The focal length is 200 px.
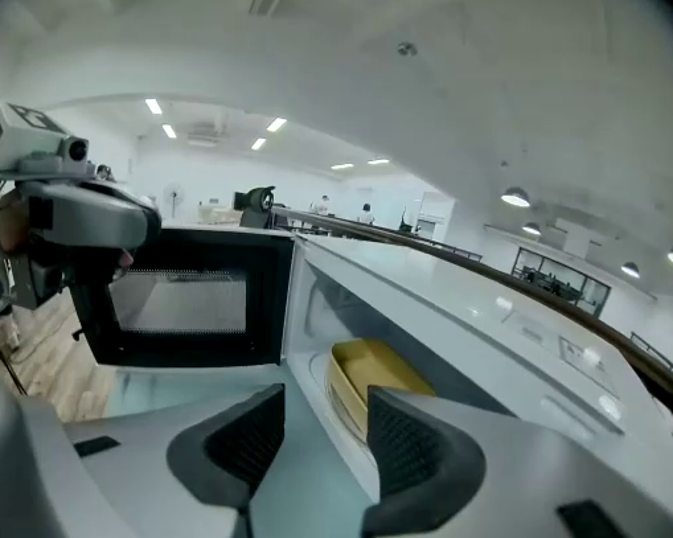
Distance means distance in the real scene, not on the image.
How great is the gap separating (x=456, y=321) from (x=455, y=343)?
13 millimetres

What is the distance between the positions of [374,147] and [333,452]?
3317mm

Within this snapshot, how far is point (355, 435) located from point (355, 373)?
3.90 inches

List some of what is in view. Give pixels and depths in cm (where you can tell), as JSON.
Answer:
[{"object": "container", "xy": [376, 369]}, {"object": "dark-windowed door", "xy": [177, 298], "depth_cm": 24.3}]

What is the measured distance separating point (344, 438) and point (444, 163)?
4.222 m

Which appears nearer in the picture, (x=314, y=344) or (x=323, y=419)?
(x=323, y=419)

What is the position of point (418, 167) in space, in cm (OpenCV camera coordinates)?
(141.8, -177.6, 318.4)

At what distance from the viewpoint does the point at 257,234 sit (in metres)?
0.249

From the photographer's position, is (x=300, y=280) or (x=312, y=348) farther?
(x=312, y=348)

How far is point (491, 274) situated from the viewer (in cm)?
51.7

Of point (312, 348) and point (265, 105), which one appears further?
point (265, 105)

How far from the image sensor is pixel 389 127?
8.404ft

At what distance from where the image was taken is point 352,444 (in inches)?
7.85

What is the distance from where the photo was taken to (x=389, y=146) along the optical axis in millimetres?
2779

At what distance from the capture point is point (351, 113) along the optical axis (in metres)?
2.310

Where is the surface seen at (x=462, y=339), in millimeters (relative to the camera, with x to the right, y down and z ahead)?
(73, 39, 100)

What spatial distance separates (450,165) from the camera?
329.9 centimetres

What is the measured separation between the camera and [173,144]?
4.015 metres
